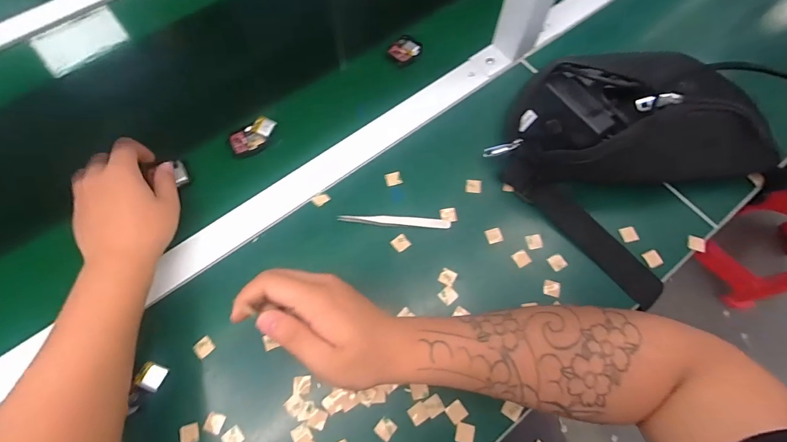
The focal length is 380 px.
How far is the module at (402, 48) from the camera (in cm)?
50.0
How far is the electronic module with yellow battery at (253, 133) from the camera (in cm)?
44.0
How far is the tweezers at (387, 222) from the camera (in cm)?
40.5
